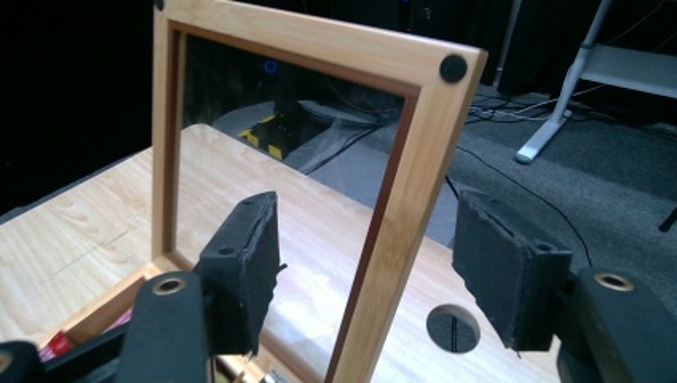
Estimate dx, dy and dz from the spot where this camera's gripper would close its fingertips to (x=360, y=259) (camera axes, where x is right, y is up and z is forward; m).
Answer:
(0.002, -0.028, 0.063)

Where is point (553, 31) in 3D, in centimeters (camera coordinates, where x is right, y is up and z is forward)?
(102.5, 76.4, 164.0)

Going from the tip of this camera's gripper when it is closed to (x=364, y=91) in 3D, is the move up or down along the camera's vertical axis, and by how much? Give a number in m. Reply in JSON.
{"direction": "up", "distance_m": 0.052}

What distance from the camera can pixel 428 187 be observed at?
0.483 feet

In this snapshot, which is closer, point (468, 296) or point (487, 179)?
point (468, 296)

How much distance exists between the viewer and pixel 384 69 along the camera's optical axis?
0.486ft

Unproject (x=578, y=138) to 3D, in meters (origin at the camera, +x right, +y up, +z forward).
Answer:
(1.121, 0.249, 1.604)

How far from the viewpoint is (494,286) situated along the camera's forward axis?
80 millimetres

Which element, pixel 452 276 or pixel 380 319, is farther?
pixel 452 276

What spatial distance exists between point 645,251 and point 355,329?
4.561 feet

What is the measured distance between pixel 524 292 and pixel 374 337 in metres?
0.126

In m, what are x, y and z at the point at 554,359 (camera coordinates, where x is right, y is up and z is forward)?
(0.194, -0.151, 0.307)

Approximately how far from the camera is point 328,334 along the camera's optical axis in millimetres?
214

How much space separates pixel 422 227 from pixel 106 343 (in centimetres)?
12.5

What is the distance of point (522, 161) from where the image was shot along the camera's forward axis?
1494 mm

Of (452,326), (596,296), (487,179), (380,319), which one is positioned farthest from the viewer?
(487,179)

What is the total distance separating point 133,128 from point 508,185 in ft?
4.766

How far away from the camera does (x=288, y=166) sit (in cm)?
20.5

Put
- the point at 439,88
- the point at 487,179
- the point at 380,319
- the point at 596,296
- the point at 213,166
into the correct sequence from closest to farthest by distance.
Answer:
the point at 596,296 < the point at 439,88 < the point at 380,319 < the point at 213,166 < the point at 487,179

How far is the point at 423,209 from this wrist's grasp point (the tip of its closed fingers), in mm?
48

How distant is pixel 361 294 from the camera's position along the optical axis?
0.586ft

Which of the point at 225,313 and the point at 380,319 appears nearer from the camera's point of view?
the point at 225,313

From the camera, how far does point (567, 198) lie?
133.1 centimetres

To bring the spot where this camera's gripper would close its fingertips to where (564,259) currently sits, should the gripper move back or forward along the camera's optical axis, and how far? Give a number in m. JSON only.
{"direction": "back", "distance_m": 0.045}

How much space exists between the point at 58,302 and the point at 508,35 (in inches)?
80.12

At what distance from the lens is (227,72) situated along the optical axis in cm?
22.0

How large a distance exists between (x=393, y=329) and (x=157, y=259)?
0.755ft
